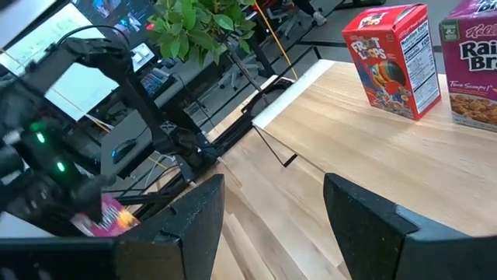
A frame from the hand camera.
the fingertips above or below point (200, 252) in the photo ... above
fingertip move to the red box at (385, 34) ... 5 inches right, 3 inches up, 7 inches forward
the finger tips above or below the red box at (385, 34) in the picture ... below
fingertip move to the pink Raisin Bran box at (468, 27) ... 6 inches right, 3 inches up, 5 inches forward
